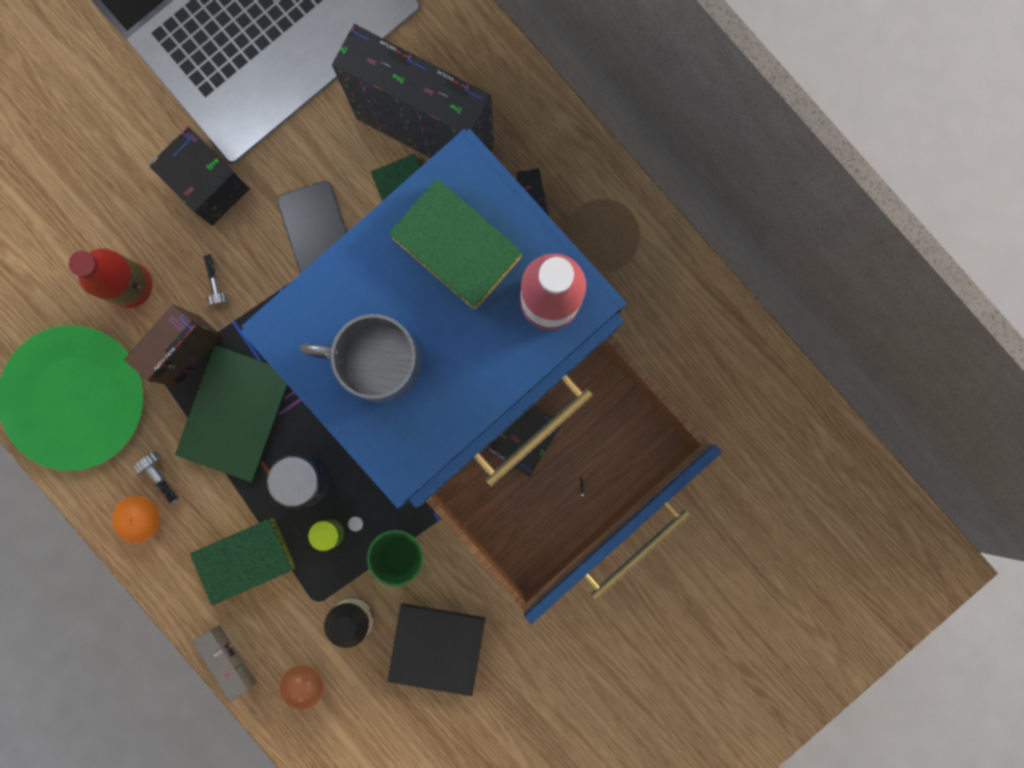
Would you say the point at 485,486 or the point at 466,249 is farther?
the point at 485,486

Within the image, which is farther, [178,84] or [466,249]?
[178,84]

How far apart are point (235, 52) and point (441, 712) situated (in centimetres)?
89.6

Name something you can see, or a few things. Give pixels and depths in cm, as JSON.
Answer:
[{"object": "cup", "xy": [395, 558], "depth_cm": 204.1}, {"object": "coaster", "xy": [604, 233], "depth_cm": 206.1}]

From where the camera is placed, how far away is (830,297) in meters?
1.888

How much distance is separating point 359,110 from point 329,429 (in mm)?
553

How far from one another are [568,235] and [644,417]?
0.300m

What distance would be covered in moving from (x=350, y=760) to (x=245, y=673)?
17.7 centimetres

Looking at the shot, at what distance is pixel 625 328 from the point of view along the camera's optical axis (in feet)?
6.757

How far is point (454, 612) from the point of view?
2035mm

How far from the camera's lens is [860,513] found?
2049mm

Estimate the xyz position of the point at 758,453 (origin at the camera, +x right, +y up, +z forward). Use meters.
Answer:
(0.319, -0.090, 2.052)

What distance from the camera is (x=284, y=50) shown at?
206.4 cm

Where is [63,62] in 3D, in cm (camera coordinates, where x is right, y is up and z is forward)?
(-58.8, 42.1, 207.5)

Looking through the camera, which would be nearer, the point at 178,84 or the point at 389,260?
the point at 389,260

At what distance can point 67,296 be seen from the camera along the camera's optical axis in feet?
6.763

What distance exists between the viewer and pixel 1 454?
8.936ft

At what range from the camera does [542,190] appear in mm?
2001
